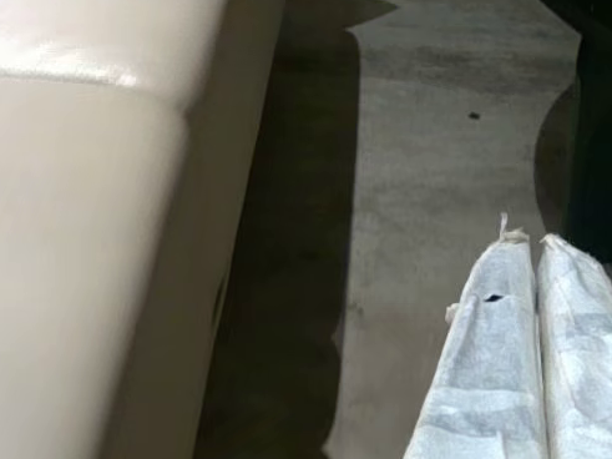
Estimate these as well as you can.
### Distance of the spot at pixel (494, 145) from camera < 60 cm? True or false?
false

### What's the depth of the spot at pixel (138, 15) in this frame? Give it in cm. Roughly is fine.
65 cm

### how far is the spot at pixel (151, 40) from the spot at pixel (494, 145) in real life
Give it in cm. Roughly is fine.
73 cm

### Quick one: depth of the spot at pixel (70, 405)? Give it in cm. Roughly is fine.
39 cm

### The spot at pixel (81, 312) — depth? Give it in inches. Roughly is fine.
17 in

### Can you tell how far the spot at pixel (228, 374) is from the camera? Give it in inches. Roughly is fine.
36 in

